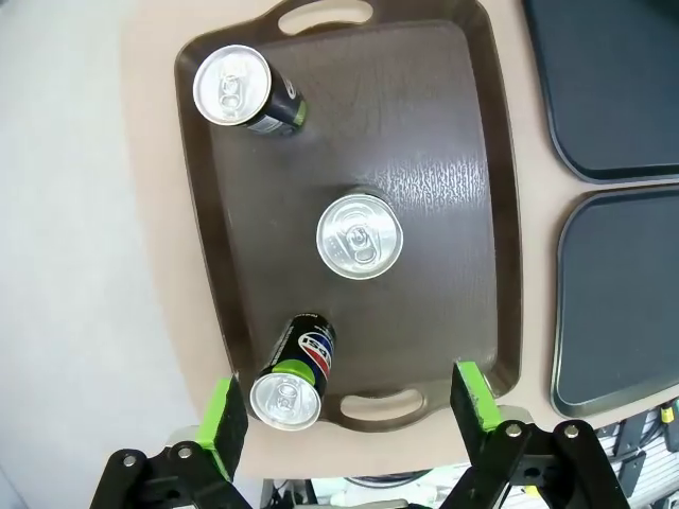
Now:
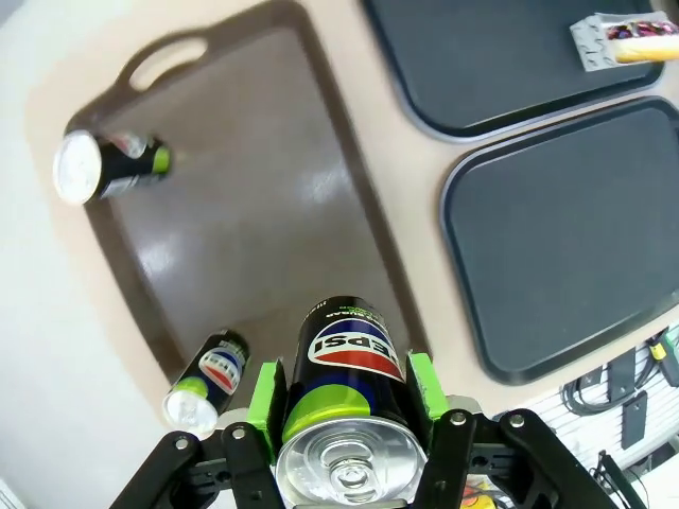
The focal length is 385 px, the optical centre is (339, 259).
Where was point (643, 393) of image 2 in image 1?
[643, 453]
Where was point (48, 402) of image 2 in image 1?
[52, 352]
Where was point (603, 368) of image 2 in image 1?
[618, 422]
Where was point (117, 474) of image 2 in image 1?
[111, 447]
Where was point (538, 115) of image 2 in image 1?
[646, 174]
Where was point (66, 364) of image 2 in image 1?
[92, 315]
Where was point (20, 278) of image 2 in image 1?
[63, 205]
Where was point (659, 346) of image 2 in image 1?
[670, 410]
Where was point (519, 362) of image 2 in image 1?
[577, 396]
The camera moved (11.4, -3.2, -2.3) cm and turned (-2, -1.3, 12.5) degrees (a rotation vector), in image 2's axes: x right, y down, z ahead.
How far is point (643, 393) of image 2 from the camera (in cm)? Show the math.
Same point in image 1: (643, 453)
Lens distortion: too large to triangulate
Depth by eye: about 57.4 cm
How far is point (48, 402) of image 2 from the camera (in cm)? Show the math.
Same point in image 1: (52, 352)
Lens distortion: too large to triangulate
Depth by eye: about 47.5 cm
